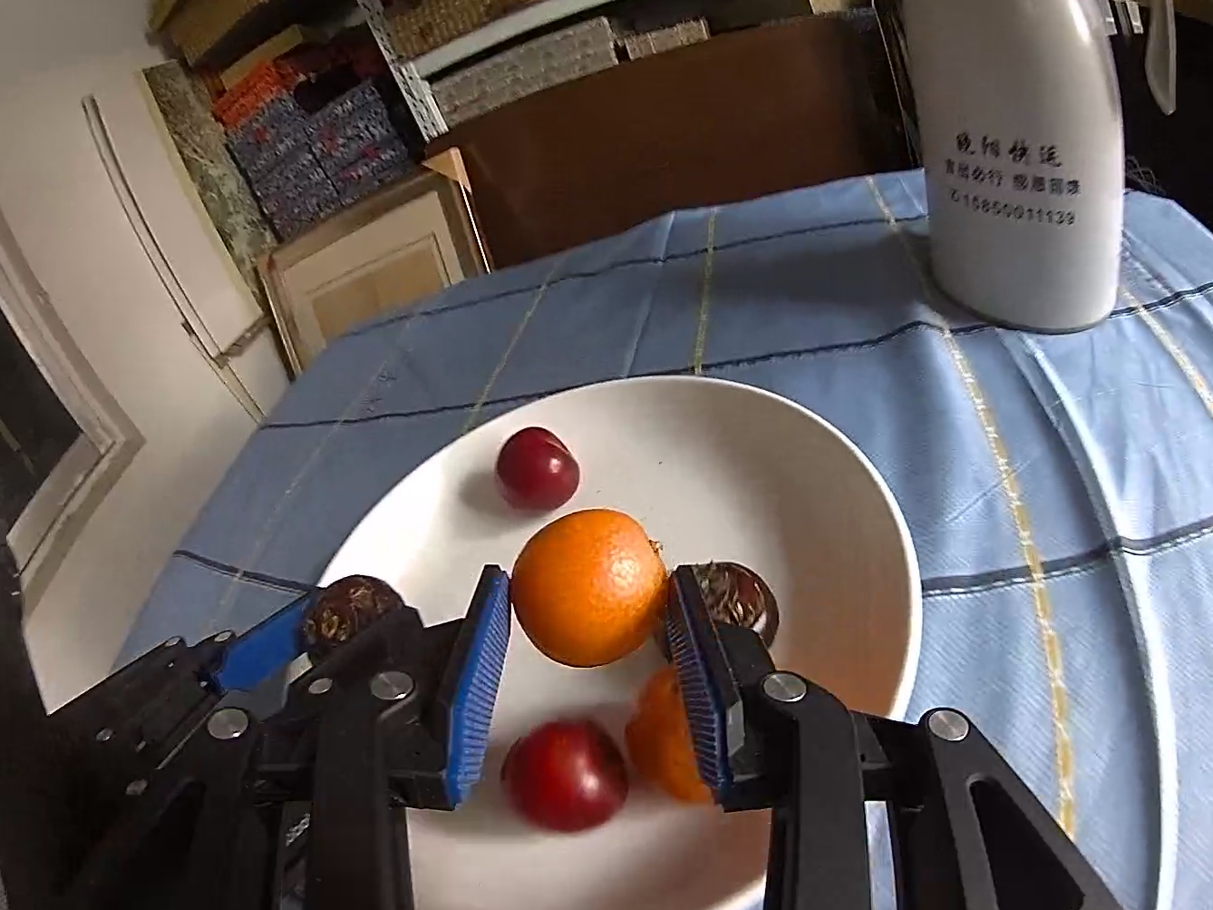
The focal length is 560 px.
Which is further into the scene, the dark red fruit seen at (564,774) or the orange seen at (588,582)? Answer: dark red fruit
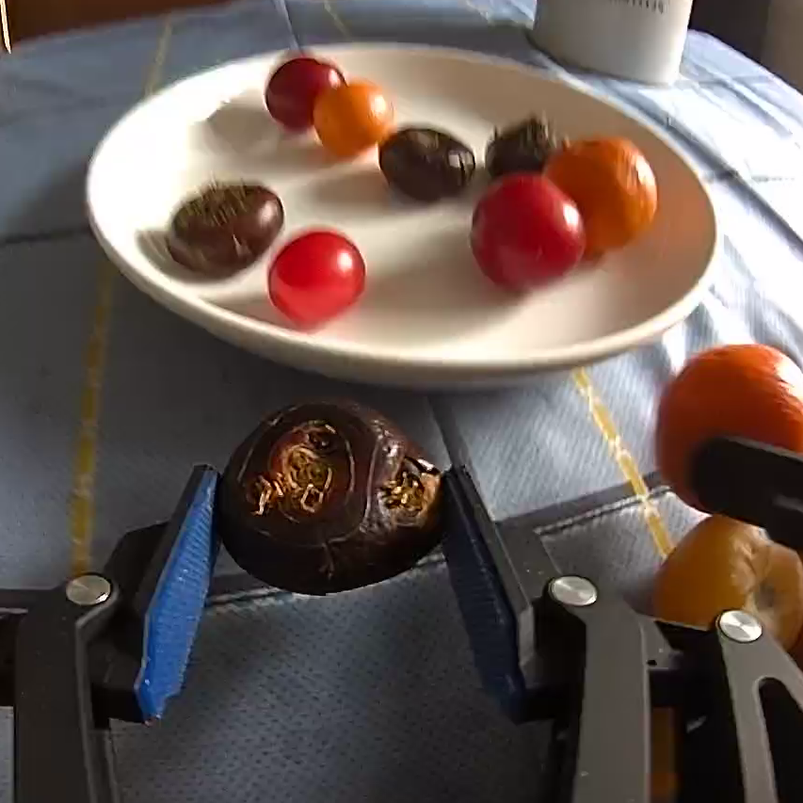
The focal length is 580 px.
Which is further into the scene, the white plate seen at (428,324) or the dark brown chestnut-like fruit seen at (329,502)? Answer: white plate
